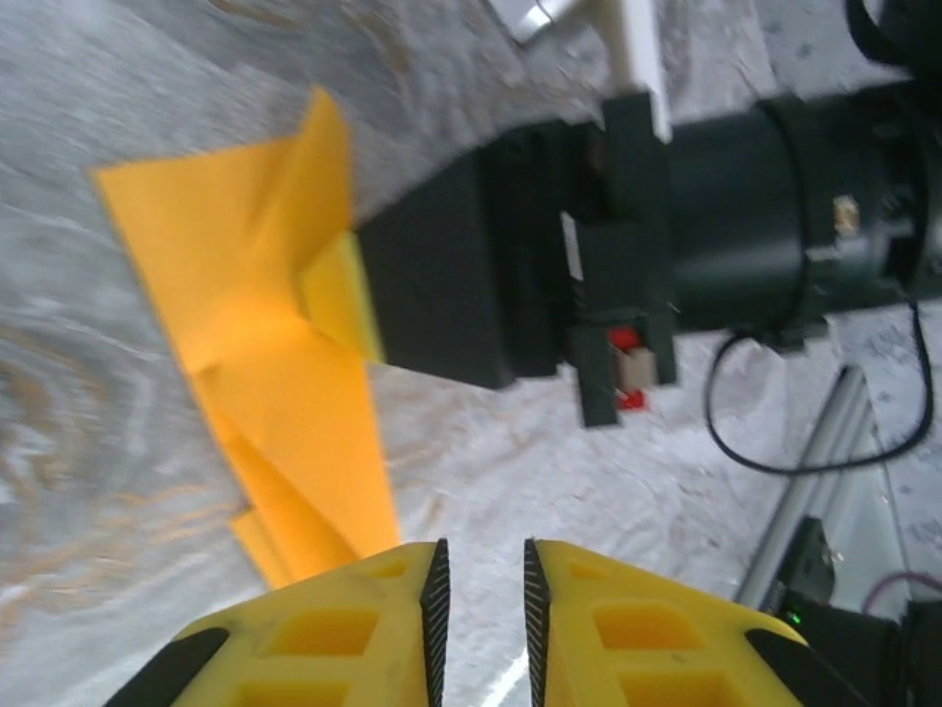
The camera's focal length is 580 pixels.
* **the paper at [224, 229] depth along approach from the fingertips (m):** 0.093
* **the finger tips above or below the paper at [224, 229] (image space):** below
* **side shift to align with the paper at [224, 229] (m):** left by 0.074
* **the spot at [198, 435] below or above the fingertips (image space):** above
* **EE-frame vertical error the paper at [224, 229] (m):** up by 0.033
